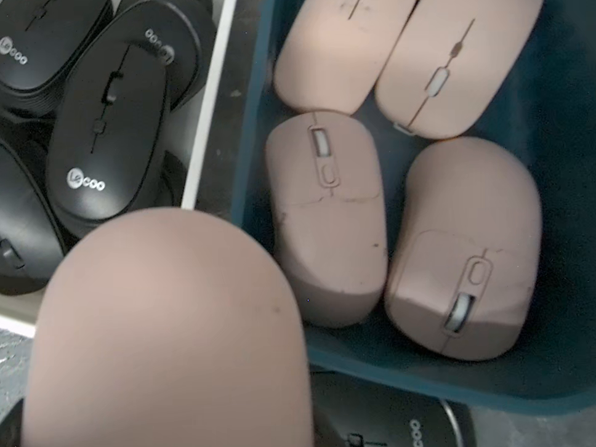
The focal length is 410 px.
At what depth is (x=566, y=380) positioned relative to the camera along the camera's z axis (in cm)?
21.1

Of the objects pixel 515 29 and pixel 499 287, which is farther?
pixel 515 29

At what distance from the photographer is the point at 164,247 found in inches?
3.29

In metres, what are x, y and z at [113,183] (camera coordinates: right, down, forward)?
(-0.088, -0.017, 0.184)

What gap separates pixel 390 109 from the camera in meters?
0.258

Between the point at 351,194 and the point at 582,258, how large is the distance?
10.1 centimetres

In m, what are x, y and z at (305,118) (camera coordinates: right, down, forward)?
(0.002, -0.056, 0.243)

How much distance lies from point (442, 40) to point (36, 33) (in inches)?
8.92

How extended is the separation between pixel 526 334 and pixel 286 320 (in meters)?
0.198

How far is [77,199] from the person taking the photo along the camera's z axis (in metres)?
0.184

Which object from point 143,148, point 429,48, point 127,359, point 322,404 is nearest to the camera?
point 127,359

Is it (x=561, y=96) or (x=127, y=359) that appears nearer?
(x=127, y=359)

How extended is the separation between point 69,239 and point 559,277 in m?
0.245

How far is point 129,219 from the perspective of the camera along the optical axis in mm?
86

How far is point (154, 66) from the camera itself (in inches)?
7.55

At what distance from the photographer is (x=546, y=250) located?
0.256m

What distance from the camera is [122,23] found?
20.2cm

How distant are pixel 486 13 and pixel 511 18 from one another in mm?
14

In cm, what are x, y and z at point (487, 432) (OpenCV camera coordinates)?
(8.9, 9.8, 26.3)

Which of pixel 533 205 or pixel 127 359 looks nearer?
pixel 127 359

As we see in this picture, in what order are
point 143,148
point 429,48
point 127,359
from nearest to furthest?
1. point 127,359
2. point 143,148
3. point 429,48

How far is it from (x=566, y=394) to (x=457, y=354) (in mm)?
46

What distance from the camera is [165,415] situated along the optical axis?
0.070 metres
